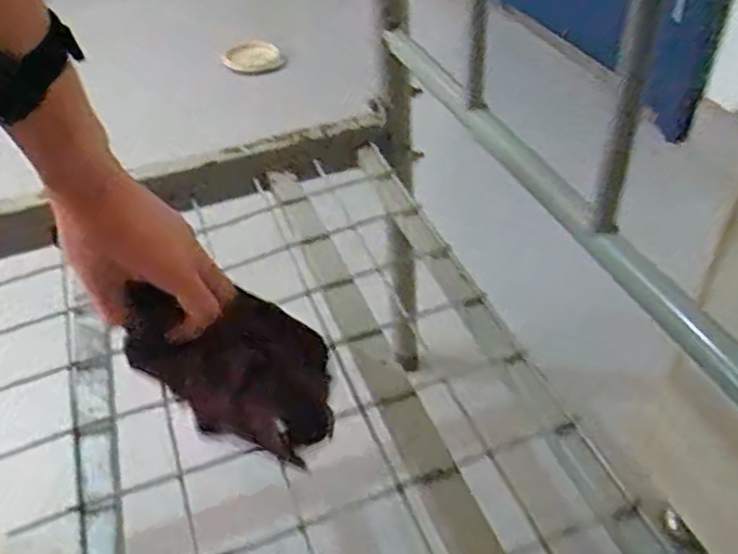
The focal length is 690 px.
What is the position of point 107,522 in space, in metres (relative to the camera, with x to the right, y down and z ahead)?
(-0.163, 0.153, 0.431)

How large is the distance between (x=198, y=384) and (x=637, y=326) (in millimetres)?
580

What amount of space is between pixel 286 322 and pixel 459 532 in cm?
20.5

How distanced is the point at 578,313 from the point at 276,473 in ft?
1.804

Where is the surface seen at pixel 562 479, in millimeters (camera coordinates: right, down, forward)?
(117, 123, 420)

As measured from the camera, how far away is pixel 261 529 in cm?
41.5

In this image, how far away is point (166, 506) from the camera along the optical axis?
433 mm

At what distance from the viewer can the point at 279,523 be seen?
0.417 meters

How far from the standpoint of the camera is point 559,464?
0.429 metres

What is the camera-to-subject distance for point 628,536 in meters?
0.392

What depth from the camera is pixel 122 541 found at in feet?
1.363

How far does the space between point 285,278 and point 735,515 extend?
1.511ft

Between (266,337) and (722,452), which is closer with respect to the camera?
(266,337)

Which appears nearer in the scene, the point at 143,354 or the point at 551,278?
the point at 143,354

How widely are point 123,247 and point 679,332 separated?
0.343 meters

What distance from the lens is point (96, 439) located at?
1.550 ft

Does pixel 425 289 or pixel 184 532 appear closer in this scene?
pixel 184 532

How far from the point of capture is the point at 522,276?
0.895 m

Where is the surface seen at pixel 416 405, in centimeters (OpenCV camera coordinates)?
(3.2, 8.8, 47.4)

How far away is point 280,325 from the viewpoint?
524 mm

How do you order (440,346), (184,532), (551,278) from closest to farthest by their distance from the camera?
(184,532), (440,346), (551,278)

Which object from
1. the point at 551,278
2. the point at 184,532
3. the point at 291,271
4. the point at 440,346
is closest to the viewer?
the point at 184,532

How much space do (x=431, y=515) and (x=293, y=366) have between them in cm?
14.8
